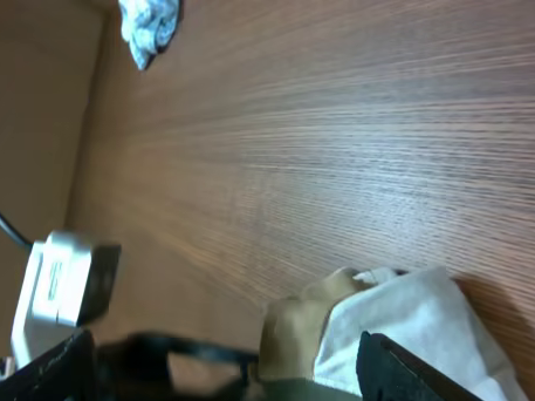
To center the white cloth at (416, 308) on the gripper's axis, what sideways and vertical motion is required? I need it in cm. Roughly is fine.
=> 7 centimetres right, 3 centimetres down
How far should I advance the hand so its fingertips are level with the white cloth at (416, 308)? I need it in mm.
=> 53 millimetres
